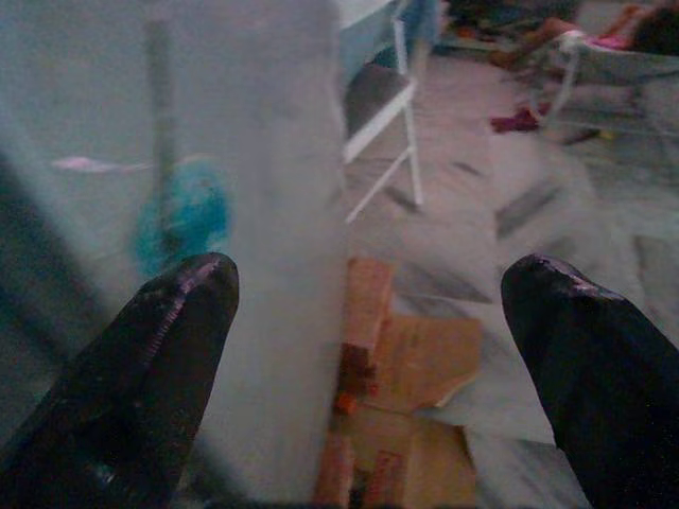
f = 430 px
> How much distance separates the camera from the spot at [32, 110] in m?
about 0.108 m
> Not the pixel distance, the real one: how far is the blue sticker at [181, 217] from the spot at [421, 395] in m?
about 0.772 m
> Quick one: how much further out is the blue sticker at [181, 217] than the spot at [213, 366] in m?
about 0.078 m
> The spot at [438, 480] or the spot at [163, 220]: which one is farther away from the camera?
the spot at [438, 480]
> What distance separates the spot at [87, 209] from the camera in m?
about 0.128 m
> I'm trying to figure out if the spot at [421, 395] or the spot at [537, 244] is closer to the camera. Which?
the spot at [421, 395]
